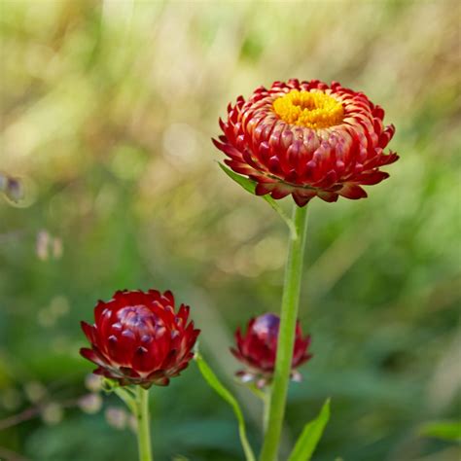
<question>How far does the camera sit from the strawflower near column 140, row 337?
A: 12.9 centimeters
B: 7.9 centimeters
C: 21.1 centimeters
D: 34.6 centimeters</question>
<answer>D</answer>
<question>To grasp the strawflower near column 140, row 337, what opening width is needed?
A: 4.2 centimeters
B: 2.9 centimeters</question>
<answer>B</answer>
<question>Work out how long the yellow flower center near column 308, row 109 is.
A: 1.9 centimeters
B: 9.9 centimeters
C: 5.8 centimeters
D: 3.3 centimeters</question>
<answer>A</answer>
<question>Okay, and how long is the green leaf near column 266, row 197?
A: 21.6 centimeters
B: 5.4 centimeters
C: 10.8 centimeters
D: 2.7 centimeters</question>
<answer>D</answer>
